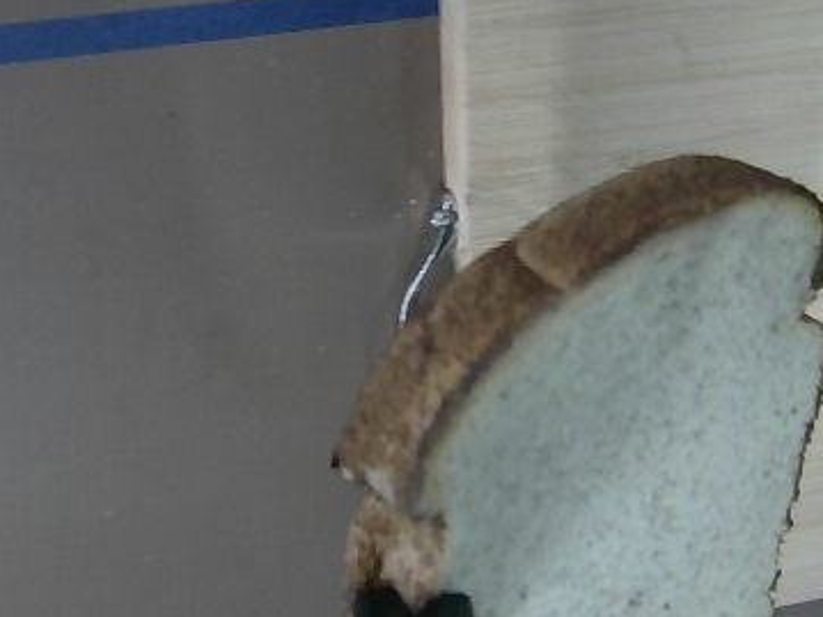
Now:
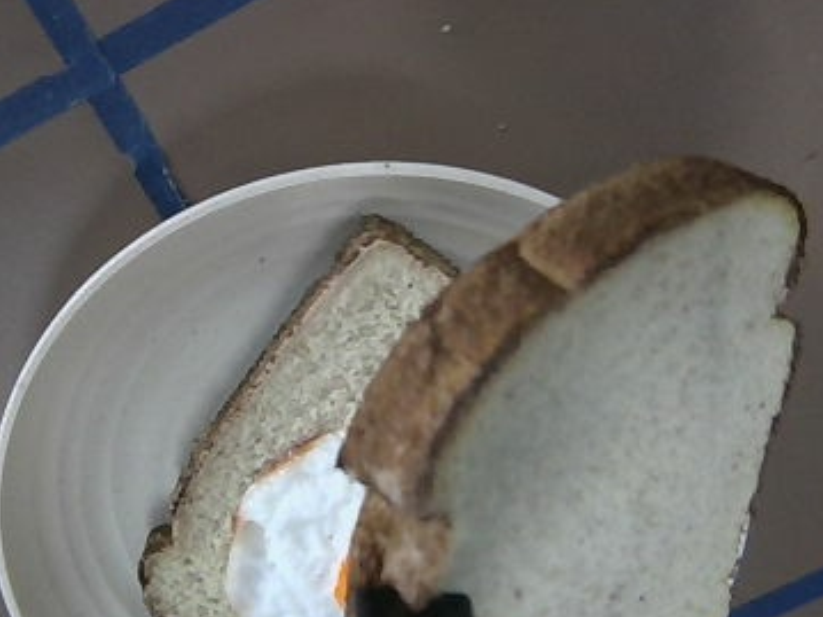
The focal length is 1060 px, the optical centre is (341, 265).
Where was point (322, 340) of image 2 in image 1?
out of view
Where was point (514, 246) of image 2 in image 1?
moved
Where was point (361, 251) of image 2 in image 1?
out of view
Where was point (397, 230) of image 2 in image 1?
out of view
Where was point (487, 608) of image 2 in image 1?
moved
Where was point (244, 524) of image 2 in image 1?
out of view
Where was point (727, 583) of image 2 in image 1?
moved
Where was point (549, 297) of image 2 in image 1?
moved
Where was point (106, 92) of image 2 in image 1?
out of view
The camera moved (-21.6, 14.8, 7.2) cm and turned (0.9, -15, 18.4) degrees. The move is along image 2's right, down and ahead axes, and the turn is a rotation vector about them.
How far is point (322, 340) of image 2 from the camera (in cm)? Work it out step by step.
Same point in image 1: out of view, so can't triangulate
Estimated depth ≈ 26.5 cm
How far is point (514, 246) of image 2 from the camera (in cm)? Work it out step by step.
Same point in image 1: it moved, so can't triangulate
Estimated depth ≈ 15.3 cm
